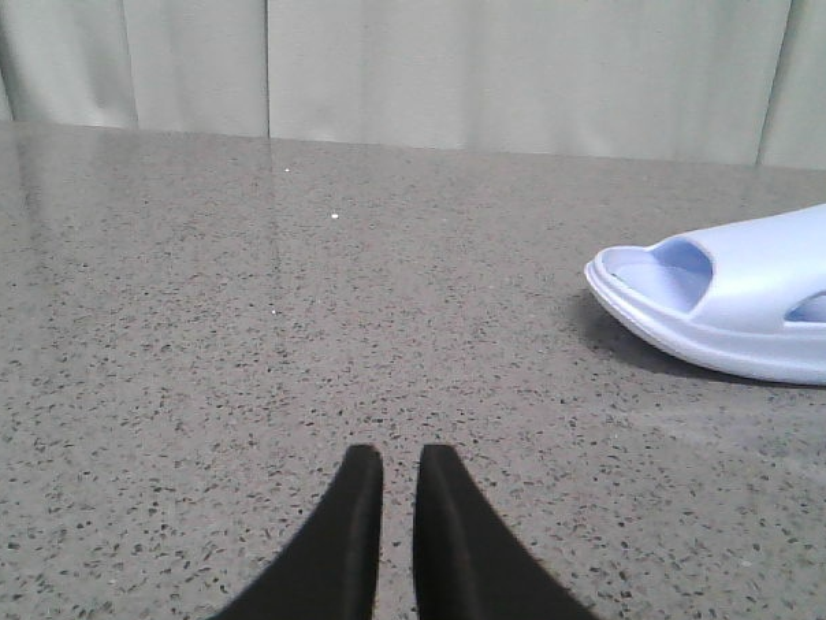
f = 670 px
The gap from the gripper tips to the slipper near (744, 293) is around twenty-two centimetres.
